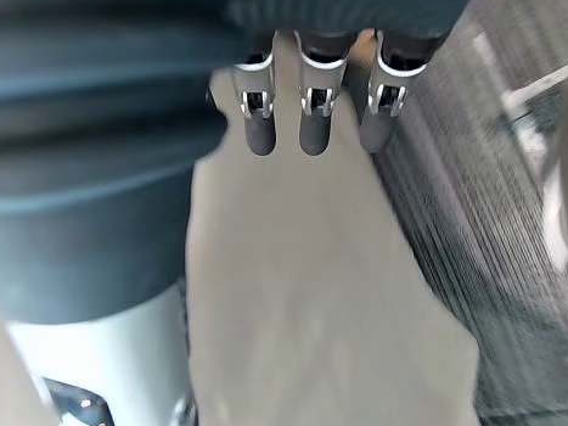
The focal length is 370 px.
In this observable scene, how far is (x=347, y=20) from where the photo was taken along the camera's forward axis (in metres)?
0.07

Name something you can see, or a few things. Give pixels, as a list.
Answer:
- mattress [314,334]

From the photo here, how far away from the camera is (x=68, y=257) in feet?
0.20

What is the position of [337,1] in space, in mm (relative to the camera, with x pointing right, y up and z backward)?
(9, 36, -66)

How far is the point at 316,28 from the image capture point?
71 millimetres

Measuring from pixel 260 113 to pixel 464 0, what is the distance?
0.302 ft

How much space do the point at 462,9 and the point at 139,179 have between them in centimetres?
7.3

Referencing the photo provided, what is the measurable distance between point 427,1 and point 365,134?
0.314 ft

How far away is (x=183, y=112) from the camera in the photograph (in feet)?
0.20

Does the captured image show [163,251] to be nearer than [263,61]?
Yes

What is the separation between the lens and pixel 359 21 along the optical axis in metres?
0.07

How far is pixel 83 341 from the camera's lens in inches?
2.74

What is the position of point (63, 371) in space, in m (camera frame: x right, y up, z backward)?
(-0.044, -0.032, -0.072)

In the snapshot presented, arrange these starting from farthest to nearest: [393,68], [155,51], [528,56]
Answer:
[528,56] → [393,68] → [155,51]

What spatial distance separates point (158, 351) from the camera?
77 millimetres

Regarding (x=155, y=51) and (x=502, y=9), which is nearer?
(x=155, y=51)

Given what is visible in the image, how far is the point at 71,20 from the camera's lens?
0.150 feet

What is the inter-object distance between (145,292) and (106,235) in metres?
0.01
